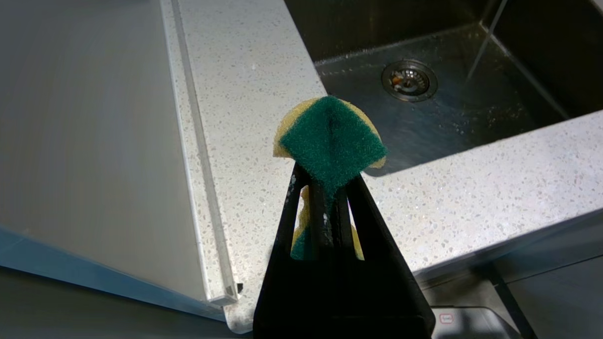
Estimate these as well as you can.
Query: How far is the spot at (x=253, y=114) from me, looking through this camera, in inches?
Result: 15.3 inches.
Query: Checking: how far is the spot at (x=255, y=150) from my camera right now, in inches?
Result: 14.3 inches.
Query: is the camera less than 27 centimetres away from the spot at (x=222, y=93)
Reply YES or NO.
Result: NO.
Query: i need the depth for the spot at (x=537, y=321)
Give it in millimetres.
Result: 889 millimetres.
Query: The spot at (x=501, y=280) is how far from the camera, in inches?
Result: 38.8 inches.
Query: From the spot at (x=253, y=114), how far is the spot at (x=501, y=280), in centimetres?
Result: 98.7 centimetres.
